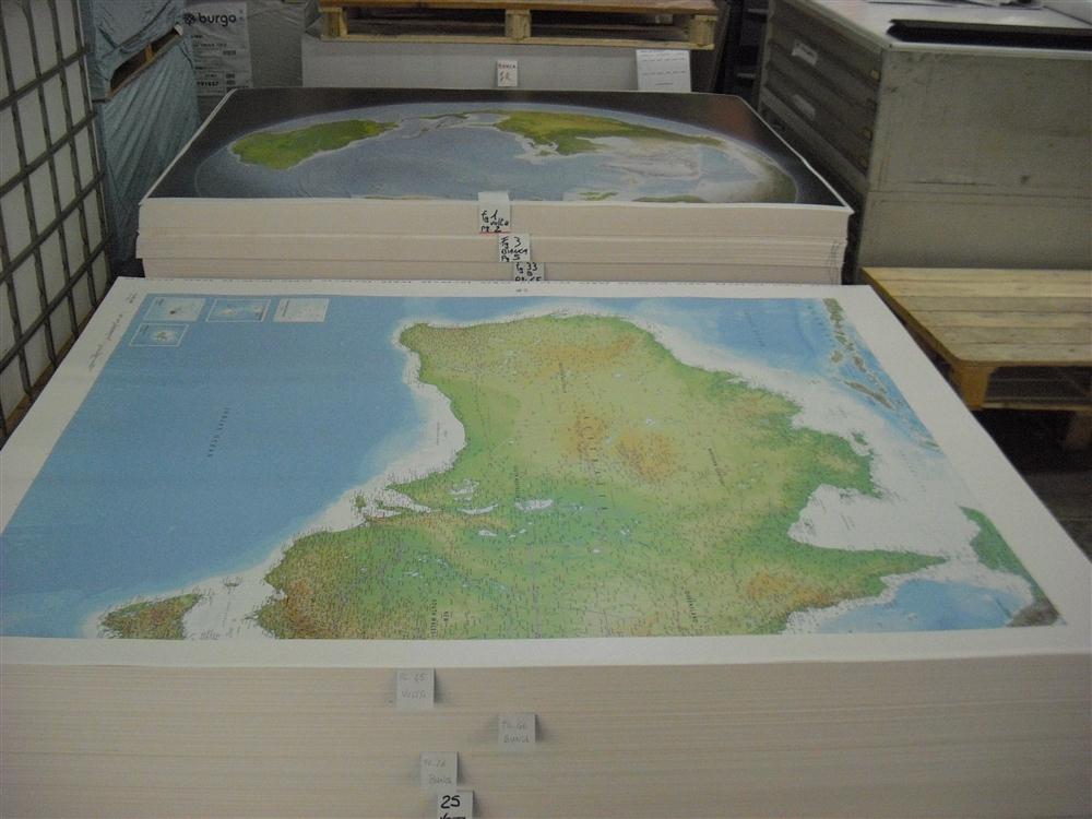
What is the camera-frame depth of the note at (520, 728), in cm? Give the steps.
Edges: (497, 730), (537, 730)
Physical size across the view ≈ 5.7 cm
Size in pixels = 537 - 497 = 40 px
Focal length ≈ 1200 px
Depth = focal length * physical size / size in pixels = 1200 * 5.7 / 40 = 171.0 cm
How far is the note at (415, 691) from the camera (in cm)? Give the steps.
Edges: (395, 689), (435, 689)
Physical size across the view ≈ 5.5 cm
Size in pixels = 435 - 395 = 40 px
Depth = focal length * physical size / size in pixels = 1200 * 5.5 / 40 = 165.0 cm
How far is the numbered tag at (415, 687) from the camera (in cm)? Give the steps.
Edges: (415, 669), (415, 709)
Physical size across the view ≈ 5.5 cm
Size in pixels = 709 - 669 = 40 px
Depth = focal length * physical size / size in pixels = 1200 * 5.5 / 40 = 165.0 cm
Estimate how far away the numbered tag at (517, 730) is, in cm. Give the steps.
Edges: (497, 730), (537, 730)
Physical size across the view ≈ 5.7 cm
Size in pixels = 537 - 497 = 40 px
Depth = focal length * physical size / size in pixels = 1200 * 5.7 / 40 = 171.0 cm
